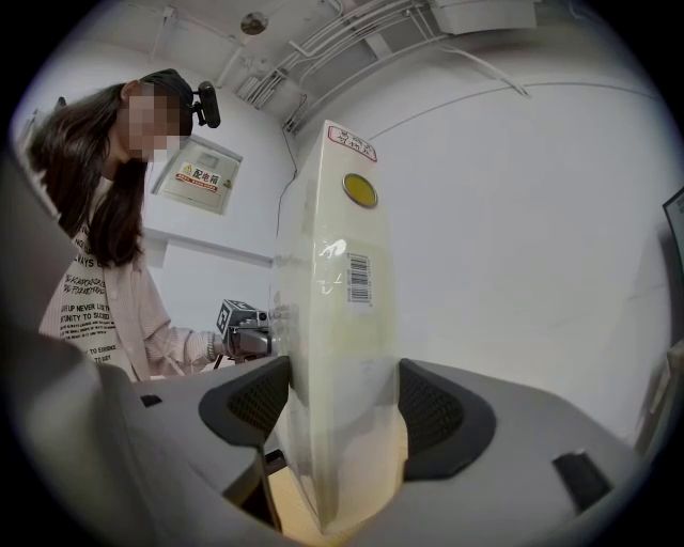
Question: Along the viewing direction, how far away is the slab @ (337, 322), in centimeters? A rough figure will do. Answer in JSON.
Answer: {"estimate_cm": 9}

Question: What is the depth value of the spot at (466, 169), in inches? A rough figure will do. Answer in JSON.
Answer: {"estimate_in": 19}

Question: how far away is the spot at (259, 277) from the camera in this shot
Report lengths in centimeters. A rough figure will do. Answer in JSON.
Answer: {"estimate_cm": 94}

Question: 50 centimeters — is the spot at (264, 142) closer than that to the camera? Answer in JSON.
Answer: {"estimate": false}

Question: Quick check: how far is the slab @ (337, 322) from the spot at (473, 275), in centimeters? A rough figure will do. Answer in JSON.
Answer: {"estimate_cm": 58}

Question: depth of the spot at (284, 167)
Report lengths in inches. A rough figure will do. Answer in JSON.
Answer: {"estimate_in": 46}

